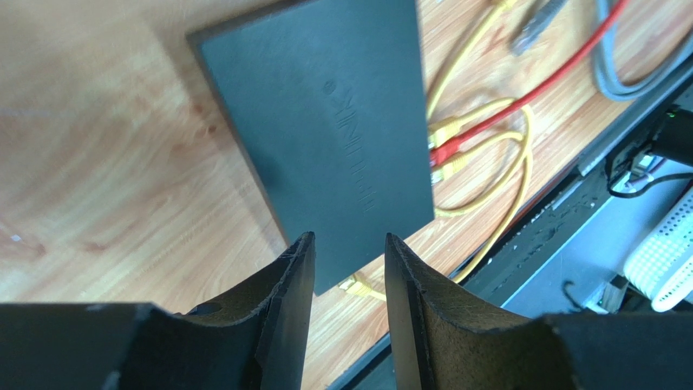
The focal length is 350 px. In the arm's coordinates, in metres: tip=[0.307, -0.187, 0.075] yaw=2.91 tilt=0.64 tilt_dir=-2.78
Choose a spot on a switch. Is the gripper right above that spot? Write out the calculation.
Switch: at (326, 122)
Going straight down, the gripper lands at: (306, 198)
Offset right in the image ~ 0.011 m
Offset up in the image ~ 0.039 m
Image right, in the arm's axes = (cos(yaw), sin(yaw)) = (cos(2.91), sin(2.91)) = (-0.973, 0.230)
Image up, in the arm's axes = (-sin(yaw), cos(yaw)) = (-0.230, -0.973)
Move = offset right * image right + offset up * image up = 0.011 * (-0.973, 0.230) + 0.039 * (-0.230, -0.973) = (-0.020, -0.035) m
Target = tip + move = (0.307, -0.187) + (-0.020, -0.035) = (0.287, -0.222) m
Length of the move = sqrt((-0.020)**2 + (-0.035)**2) = 0.040 m
Lined up (within 0.02 m)? 0.040 >= 0.02, so no
